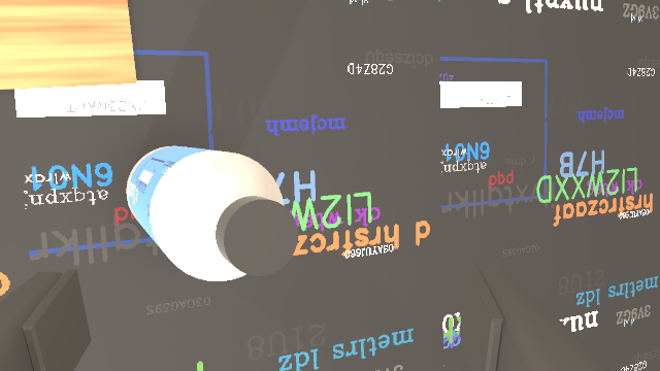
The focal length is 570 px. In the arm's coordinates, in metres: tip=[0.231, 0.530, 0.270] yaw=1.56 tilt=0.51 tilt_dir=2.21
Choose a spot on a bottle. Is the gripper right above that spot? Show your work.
Bottle: pixel (199, 212)
Where the gripper would land: (127, 183)
Offset right in the image: about 0.013 m
Offset up in the image: about 0.000 m
Image right, in the arm's axes = (cos(yaw), sin(yaw)) = (cos(1.56), sin(1.56)) = (0.011, 1.000)
Image up, in the arm's axes = (-sin(yaw), cos(yaw)) = (-1.000, 0.011)
Move = offset right * image right + offset up * image up = 0.013 * (0.011, 1.000) + 0.000 * (-1.000, 0.011) = (0.000, 0.013) m
Goal = tip + move = (0.231, 0.530) + (0.000, 0.013) = (0.231, 0.543) m
Distance to move = sqrt(0.000^2 + 0.013^2) = 0.013 m
Lined up (within 0.02 m)? 0.013 < 0.02, so yes
